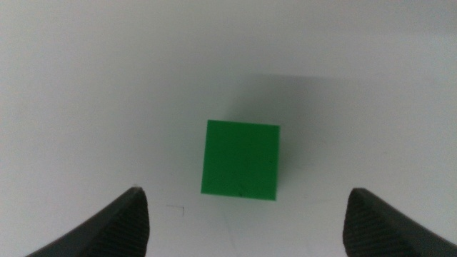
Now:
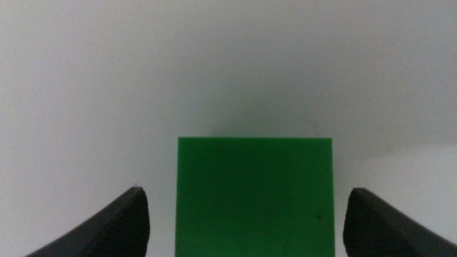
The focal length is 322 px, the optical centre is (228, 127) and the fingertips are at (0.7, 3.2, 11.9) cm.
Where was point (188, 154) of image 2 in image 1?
[212, 131]
